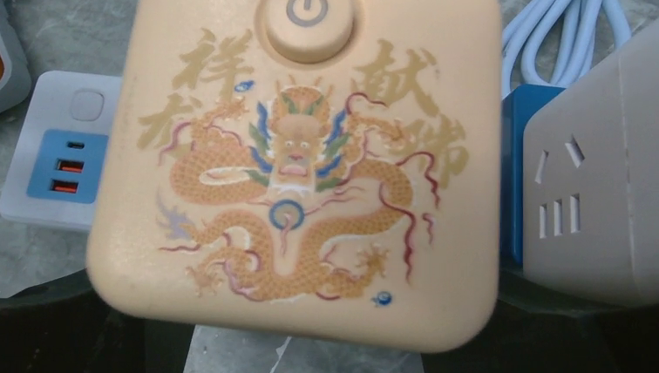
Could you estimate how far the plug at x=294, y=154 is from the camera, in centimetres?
6.0 centimetres.
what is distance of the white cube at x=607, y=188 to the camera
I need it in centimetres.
7.1 centimetres.
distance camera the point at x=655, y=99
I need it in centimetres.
6.4 centimetres.
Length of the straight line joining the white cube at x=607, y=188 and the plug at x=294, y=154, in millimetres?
58 millimetres.
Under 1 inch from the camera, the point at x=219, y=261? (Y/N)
N.
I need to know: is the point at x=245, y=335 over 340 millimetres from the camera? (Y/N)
N.
